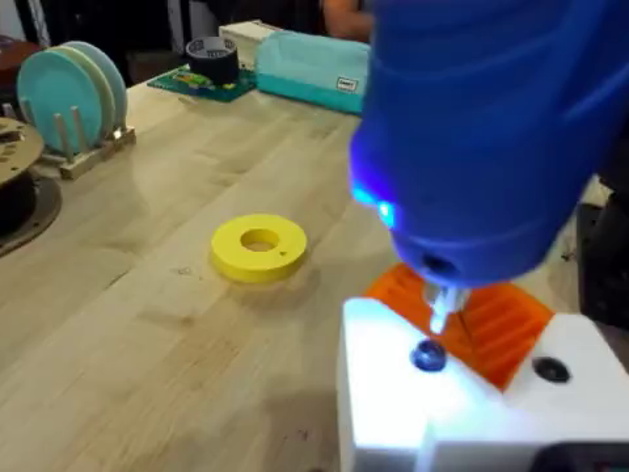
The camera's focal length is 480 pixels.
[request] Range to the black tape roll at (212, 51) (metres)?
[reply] Its depth is about 0.813 metres.
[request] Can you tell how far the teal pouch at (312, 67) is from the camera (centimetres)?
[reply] The camera is 77.2 centimetres from the teal pouch at (312, 67).
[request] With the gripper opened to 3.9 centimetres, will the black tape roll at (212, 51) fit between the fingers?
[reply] No.
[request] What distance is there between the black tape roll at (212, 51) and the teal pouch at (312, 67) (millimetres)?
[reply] Approximately 180 millimetres.
